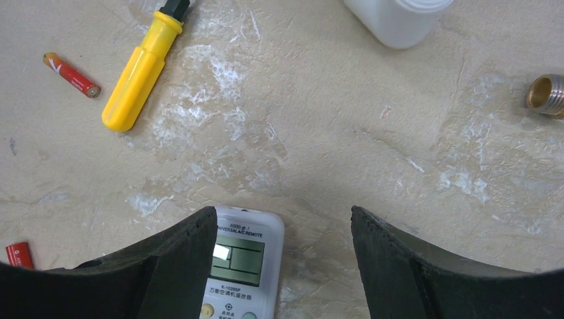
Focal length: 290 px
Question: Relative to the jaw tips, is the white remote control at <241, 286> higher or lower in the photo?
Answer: lower

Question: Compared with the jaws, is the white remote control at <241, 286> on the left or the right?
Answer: left

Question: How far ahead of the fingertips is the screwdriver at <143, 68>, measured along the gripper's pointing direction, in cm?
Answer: 8.6

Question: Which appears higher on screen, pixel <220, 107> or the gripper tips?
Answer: pixel <220, 107>

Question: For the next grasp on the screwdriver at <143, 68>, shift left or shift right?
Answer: left

